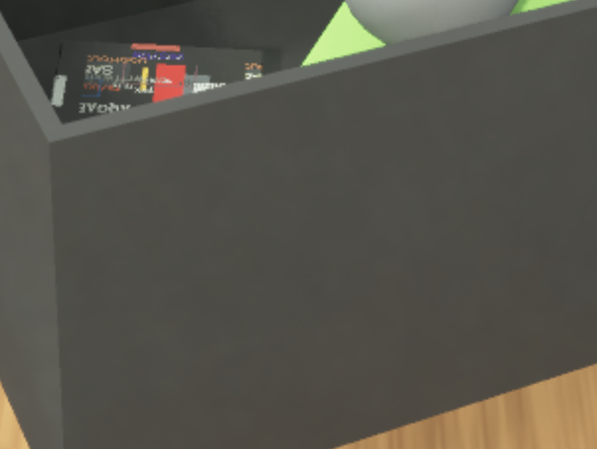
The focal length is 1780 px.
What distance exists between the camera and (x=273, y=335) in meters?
0.562

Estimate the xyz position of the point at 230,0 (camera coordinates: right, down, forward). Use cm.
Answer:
(-3.1, -10.1, 79.9)

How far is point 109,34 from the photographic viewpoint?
0.776m

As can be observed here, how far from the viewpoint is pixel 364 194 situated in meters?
0.536

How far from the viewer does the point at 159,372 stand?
550 millimetres

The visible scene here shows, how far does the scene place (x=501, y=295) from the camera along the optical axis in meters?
0.601

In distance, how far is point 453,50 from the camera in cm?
51.2

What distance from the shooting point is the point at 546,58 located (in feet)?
1.744

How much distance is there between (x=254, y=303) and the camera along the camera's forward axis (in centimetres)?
54.8

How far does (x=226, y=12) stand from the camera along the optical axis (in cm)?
79.2
